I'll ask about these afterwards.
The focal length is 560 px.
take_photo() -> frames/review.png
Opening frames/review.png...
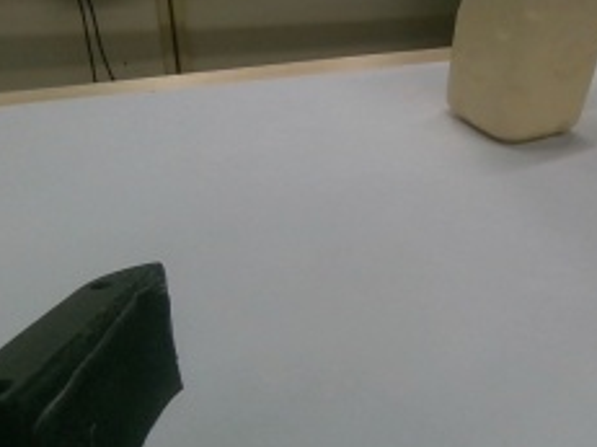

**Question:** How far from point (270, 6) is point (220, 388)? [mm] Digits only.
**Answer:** 1518

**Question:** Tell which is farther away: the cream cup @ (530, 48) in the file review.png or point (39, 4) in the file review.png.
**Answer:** point (39, 4) in the file review.png

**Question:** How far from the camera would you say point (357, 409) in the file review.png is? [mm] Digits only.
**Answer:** 196

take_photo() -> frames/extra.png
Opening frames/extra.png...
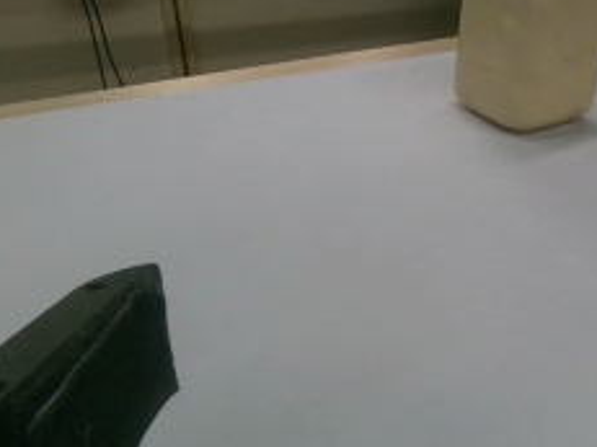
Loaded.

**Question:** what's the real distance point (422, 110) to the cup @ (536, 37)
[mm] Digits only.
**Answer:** 101

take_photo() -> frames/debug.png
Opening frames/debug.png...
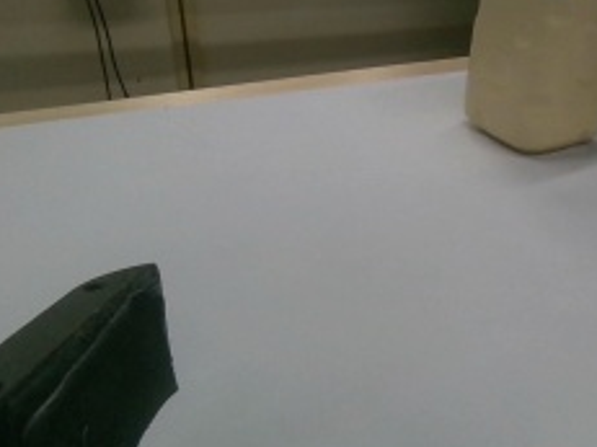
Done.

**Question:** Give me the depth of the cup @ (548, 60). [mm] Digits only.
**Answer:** 327

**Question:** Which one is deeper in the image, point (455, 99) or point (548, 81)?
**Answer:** point (455, 99)

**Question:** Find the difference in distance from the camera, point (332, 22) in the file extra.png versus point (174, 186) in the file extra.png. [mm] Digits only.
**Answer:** 1337

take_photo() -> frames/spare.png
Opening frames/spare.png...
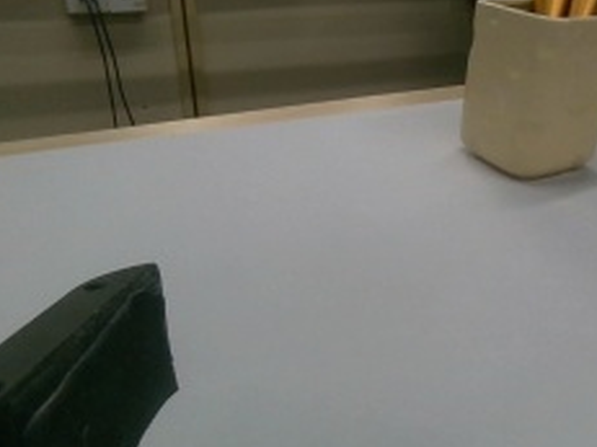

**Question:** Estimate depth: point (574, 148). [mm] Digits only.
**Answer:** 371

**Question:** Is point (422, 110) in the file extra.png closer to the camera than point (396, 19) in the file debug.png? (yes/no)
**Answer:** yes

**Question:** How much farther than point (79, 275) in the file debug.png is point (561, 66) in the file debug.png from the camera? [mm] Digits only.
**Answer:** 61

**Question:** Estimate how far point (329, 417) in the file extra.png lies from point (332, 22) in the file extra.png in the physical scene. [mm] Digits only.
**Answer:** 1616

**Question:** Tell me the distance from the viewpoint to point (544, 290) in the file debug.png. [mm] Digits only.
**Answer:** 245

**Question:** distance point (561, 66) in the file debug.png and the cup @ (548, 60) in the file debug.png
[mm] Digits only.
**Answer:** 9

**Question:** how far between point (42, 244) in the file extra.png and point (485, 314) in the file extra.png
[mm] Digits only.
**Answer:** 211

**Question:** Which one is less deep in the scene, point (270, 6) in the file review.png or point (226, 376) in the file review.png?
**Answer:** point (226, 376) in the file review.png

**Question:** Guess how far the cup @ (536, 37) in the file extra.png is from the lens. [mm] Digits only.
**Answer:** 328

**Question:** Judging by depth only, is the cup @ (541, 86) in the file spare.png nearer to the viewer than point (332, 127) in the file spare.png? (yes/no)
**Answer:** yes

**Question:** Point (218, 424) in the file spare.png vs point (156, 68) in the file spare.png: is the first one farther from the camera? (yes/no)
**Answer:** no

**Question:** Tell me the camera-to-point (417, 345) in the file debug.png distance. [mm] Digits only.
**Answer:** 220

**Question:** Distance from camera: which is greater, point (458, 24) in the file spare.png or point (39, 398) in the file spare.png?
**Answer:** point (458, 24) in the file spare.png

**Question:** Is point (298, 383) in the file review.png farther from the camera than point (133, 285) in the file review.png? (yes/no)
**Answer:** yes

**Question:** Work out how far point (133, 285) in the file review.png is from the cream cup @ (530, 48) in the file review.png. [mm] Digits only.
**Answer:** 326

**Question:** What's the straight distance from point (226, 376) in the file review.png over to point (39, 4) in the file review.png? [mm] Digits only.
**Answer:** 1360

